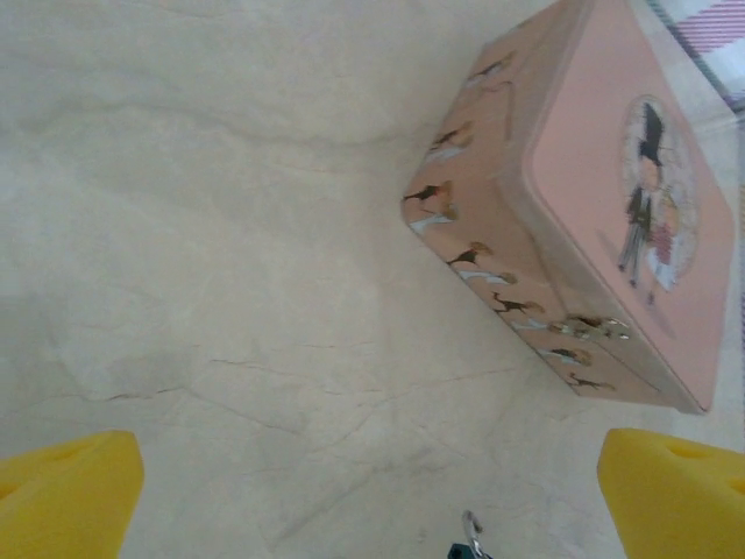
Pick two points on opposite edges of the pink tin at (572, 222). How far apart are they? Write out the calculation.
True span ≈ 27.7 cm
Edge pixels: (485, 47), (664, 405)
Span in the image = sqrt((664 - 485)^2 + (405 - 47)^2) = 400 px
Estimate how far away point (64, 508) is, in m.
0.071
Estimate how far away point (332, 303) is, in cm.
23.6
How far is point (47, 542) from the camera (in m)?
0.068
